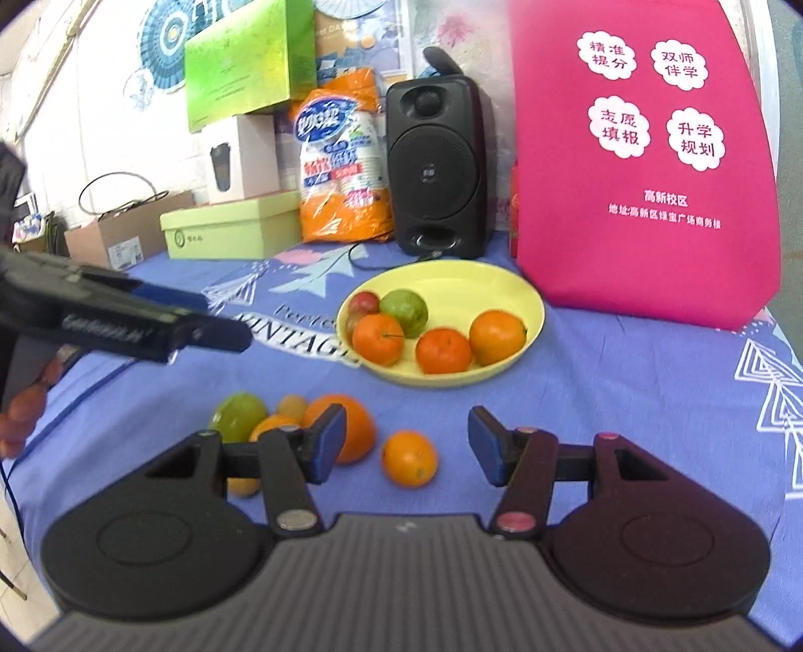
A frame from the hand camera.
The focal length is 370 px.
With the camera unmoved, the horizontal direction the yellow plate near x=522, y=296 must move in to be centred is left.
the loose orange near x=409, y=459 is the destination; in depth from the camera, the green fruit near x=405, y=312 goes closer
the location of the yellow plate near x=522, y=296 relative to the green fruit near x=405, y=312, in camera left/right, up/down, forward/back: 113 millimetres right, 17 millimetres up and 38 millimetres forward
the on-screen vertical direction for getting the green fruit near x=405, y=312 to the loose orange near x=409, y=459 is down
